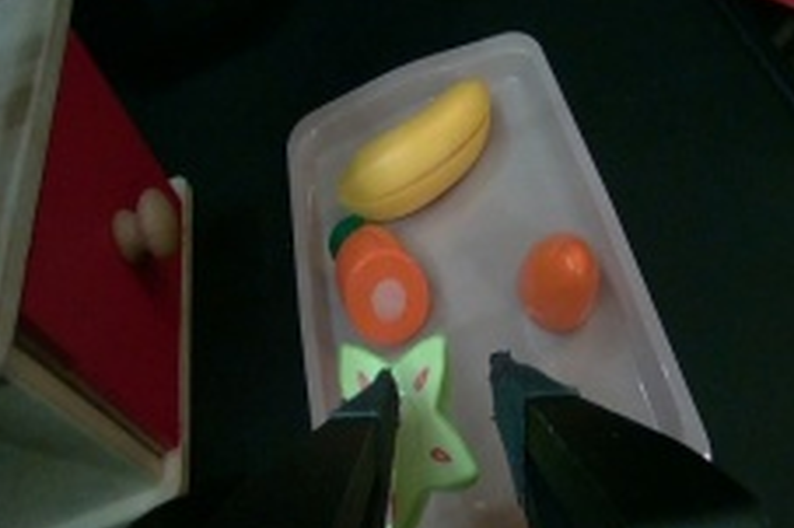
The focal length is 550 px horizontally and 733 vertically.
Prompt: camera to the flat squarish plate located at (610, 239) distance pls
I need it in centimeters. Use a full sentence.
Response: The z-distance from the camera to the flat squarish plate located at (610, 239) is 24.2 cm.

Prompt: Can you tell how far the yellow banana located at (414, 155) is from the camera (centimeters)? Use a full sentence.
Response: From where the picture was taken, the yellow banana located at (414, 155) is about 26.1 cm away.

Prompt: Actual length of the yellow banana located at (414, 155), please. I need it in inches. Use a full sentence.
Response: In the real world, the longest dimension of the yellow banana located at (414, 155) is about 3.2 in.

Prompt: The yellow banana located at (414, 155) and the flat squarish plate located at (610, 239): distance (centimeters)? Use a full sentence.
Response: The real-world distance between the yellow banana located at (414, 155) and the flat squarish plate located at (610, 239) is approximately 9.5 cm.

